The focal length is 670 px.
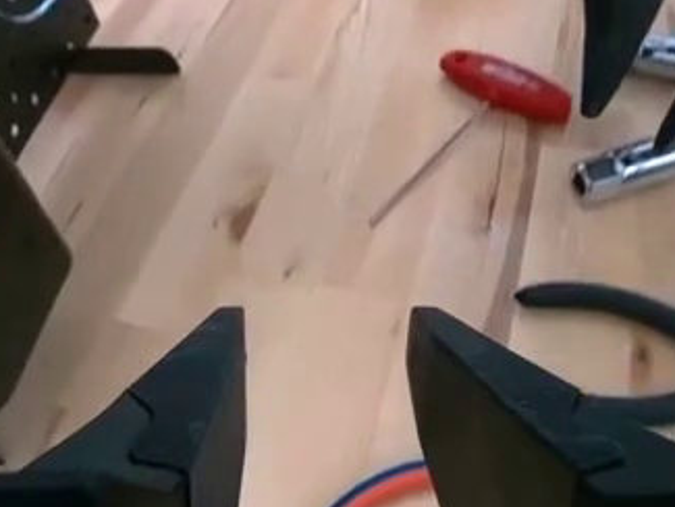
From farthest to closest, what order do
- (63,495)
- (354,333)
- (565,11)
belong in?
(565,11), (354,333), (63,495)

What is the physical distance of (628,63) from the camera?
31.4cm

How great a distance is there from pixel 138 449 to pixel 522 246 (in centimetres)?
27.5

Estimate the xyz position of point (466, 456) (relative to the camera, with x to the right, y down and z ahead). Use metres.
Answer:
(0.015, 0.025, 0.085)

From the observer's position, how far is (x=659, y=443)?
0.228 feet

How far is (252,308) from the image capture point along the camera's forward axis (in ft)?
1.020

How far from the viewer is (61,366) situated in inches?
11.85

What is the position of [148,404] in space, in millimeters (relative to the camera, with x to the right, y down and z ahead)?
(-20, 16, 71)

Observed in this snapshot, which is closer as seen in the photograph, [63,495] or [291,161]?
[63,495]

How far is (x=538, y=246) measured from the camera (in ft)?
1.034

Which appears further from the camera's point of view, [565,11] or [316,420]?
[565,11]

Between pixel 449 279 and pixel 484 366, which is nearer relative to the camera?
pixel 484 366

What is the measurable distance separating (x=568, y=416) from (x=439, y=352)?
2.1 cm

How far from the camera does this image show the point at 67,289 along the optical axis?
327 mm

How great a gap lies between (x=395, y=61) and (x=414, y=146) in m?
0.074

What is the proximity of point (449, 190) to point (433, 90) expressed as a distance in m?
0.076

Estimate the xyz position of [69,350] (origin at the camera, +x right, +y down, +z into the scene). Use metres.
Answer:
(-0.126, 0.045, 0.306)

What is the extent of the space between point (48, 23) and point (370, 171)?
0.211 m

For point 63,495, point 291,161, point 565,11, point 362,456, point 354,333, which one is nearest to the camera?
point 63,495

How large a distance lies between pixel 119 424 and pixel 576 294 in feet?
0.833

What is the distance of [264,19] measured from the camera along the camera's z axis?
0.448 metres

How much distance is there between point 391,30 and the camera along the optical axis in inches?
16.75

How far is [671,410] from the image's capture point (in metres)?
0.258
